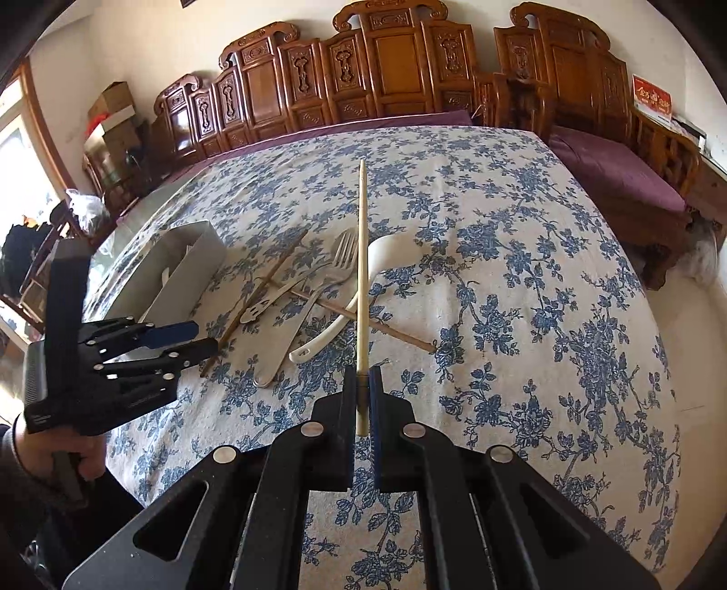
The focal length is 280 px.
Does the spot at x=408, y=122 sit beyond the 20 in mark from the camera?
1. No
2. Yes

2. Yes

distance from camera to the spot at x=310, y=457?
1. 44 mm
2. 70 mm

2. 70 mm

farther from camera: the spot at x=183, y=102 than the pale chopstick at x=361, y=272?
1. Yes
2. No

1. Yes

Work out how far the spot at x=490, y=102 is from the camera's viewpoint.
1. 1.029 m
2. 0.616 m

2. 0.616 m

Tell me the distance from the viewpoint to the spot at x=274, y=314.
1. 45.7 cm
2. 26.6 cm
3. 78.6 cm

2. 26.6 cm

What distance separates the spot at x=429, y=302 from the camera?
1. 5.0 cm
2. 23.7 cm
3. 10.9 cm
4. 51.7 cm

2. 23.7 cm

